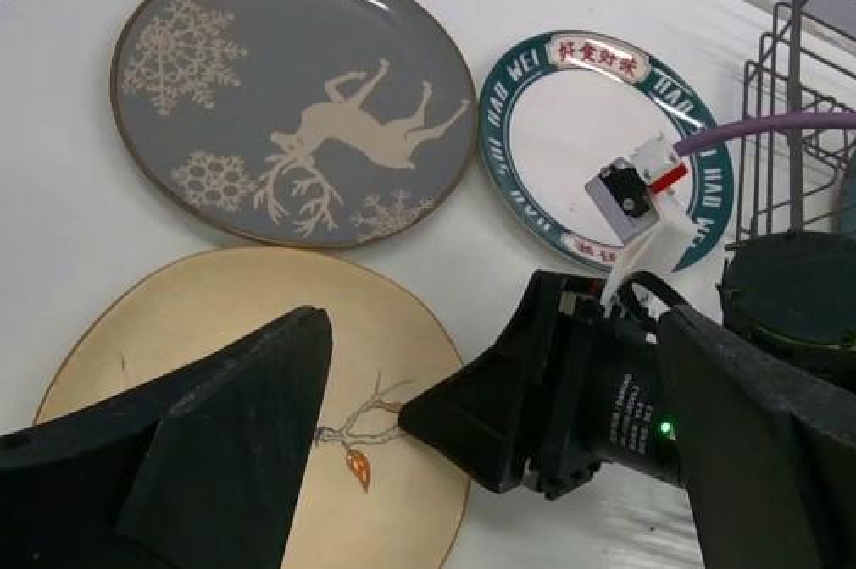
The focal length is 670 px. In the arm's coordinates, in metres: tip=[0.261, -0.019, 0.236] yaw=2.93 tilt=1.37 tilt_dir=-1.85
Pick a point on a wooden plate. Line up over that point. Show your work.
Wooden plate: pixel (382, 503)
Going straight down, the gripper lands at: (364, 467)
Gap right in the picture ≈ 0.011 m
Gap up in the picture ≈ -0.018 m
Picture right, in the arm's axes = (cos(yaw), sin(yaw)) = (cos(2.93), sin(2.93)) = (-0.978, 0.210)
Picture up, in the arm's axes = (-sin(yaw), cos(yaw)) = (-0.210, -0.978)
Move = gap right × picture right + gap up × picture up = 0.011 × (-0.978, 0.210) + (-0.018) × (-0.210, -0.978) = (-0.007, 0.020) m
New position = tip + move = (0.261, -0.019) + (-0.007, 0.020) = (0.254, 0.001) m
Distance to move = √((-0.007)² + 0.020²) = 0.021 m
Already lined up (within 0.02 m)? 0.021 ≥ 0.02, so no
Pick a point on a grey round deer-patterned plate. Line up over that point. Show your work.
Grey round deer-patterned plate: pixel (295, 100)
Going straight down, the gripper lands at: (364, 467)
Gap right in the picture ≈ -0.065 m
Gap up in the picture ≈ 0.214 m
Picture right, in the arm's axes = (cos(yaw), sin(yaw)) = (cos(2.93), sin(2.93)) = (-0.978, 0.210)
Picture up, in the arm's axes = (-sin(yaw), cos(yaw)) = (-0.210, -0.978)
Move = gap right × picture right + gap up × picture up = -0.065 × (-0.978, 0.210) + 0.214 × (-0.210, -0.978) = (0.019, -0.223) m
New position = tip + move = (0.261, -0.019) + (0.019, -0.223) = (0.280, -0.242) m
Distance to move = √(0.019² + (-0.223)²) = 0.224 m
Already lined up (within 0.02 m)? 0.224 ≥ 0.02, so no
